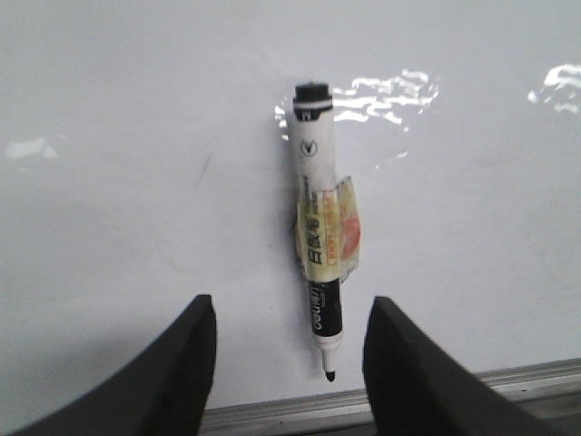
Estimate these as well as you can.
Query: Tell me the distance from the viewpoint to the point at (487,268).
[1] 22.2 cm
[2] 10.1 cm
Result: 1
Query: Camera distance of the marker at (318,218)?
[1] 6.9 cm
[2] 18.0 cm
[3] 11.1 cm
[4] 4.2 cm
Result: 2
Query: What's the z-distance of the point at (306,171) from the camera?
[1] 17.7 cm
[2] 9.8 cm
Result: 1
Query: How far from the marker at (318,218) is the point at (306,171), in cm?
Result: 2.0 cm
Query: Give an estimate of the distance between the point at (225,357) and the board at (136,183).
[1] 6.2 cm
[2] 9.6 cm
Result: 2
Query: Let me check the distance from the point at (487,268) to the point at (93,179).
[1] 37.1 cm
[2] 18.8 cm
Result: 2
Query: How much distance separates the camera from the board at (136,183)?
[1] 19.6 cm
[2] 8.8 cm
[3] 13.1 cm
Result: 1
